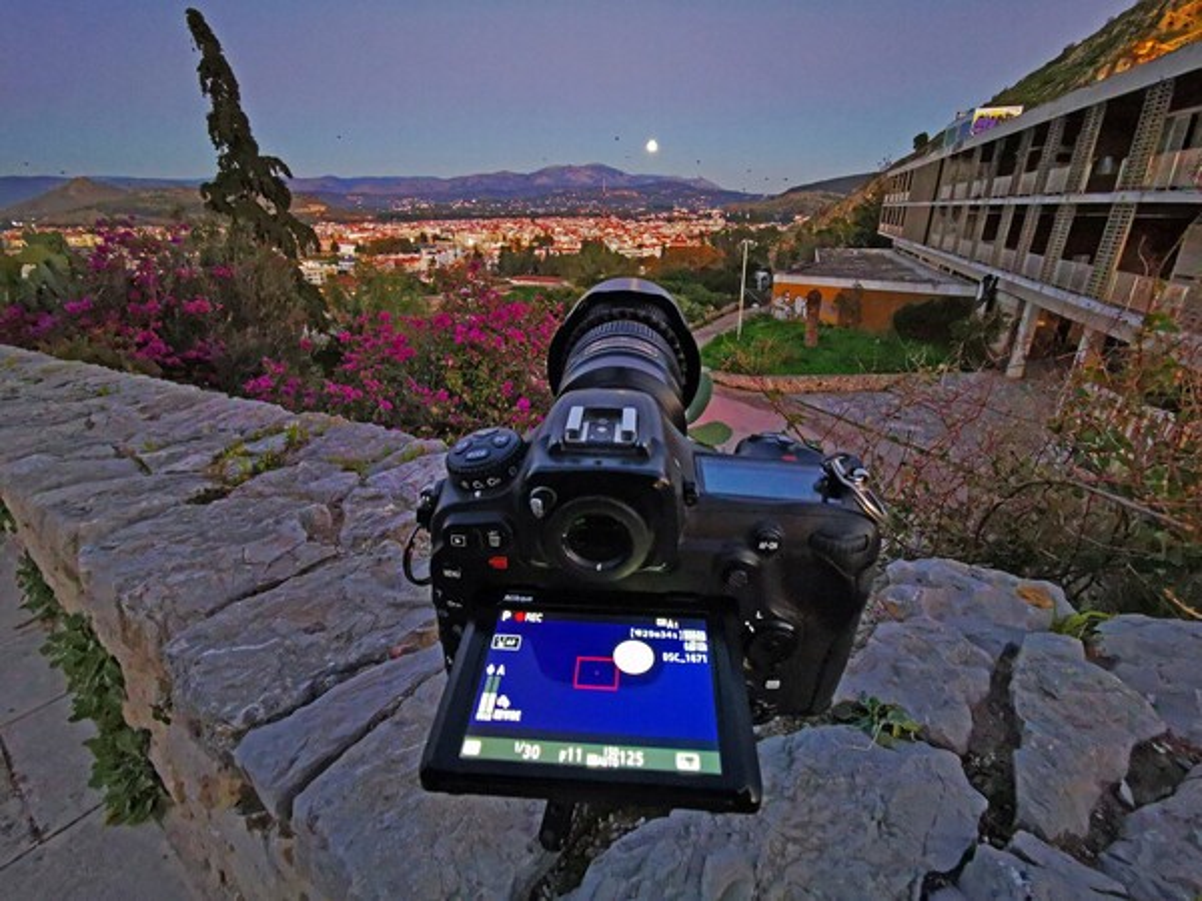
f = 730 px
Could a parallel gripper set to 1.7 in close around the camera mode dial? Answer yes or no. yes
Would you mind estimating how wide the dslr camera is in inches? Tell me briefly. The dslr camera: about 5.7 in.
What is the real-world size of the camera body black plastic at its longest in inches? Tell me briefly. It comes to about 5.8 in.
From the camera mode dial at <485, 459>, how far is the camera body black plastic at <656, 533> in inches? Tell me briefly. Best guess: 2.4 in.
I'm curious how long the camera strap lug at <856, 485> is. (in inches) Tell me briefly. About 1.1 in, I think.
